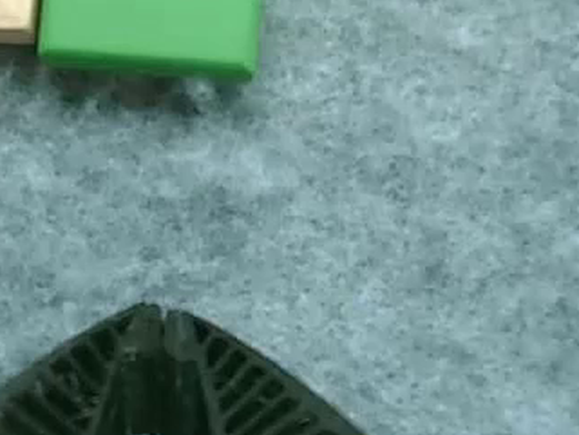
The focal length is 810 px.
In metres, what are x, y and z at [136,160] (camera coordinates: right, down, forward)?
(-0.026, -0.010, 0.137)

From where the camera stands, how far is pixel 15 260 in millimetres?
134

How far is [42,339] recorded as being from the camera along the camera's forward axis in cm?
13.3

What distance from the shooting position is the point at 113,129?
5.42 inches

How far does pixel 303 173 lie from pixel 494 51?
0.130ft

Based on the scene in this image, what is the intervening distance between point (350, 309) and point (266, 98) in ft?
0.125

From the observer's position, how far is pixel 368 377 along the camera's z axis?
0.137 m

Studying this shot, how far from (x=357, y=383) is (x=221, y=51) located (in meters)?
0.058

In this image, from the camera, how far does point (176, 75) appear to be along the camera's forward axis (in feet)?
0.430

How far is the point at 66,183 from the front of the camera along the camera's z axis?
13.6cm

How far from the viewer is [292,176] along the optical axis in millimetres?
139

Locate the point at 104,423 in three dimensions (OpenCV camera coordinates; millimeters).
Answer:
(-23, 25, 100)

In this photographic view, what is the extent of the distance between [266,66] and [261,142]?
0.044ft

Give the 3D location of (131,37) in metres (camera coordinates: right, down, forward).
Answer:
(-0.025, -0.029, 0.127)

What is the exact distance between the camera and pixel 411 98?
14.2cm

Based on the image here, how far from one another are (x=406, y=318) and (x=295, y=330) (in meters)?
0.018

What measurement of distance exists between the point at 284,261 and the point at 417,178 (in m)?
0.027

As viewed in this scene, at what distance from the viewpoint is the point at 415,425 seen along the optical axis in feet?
0.449
